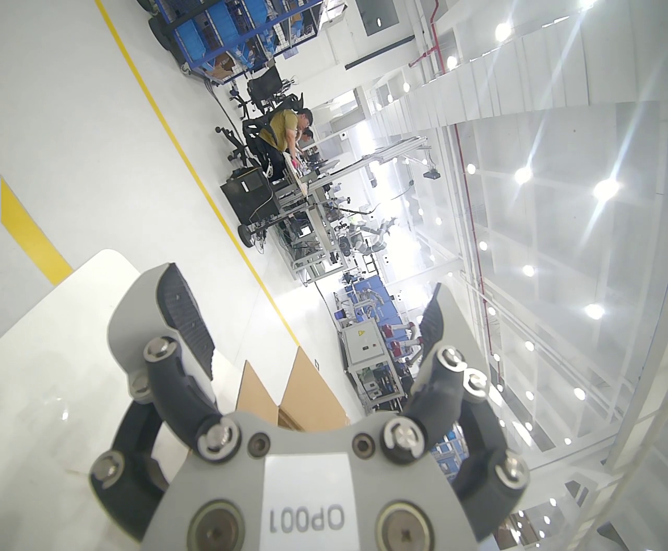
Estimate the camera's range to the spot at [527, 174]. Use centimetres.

Maybe 359.8 cm.

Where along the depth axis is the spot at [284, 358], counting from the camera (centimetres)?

Close to 247.0 cm.

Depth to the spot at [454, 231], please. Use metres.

It's roughly 5.791 m from the lens.

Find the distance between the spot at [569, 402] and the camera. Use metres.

That's 4.508 m.

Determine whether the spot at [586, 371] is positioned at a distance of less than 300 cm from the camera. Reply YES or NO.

NO

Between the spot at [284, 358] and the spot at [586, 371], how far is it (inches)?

About 200.8 in apart.

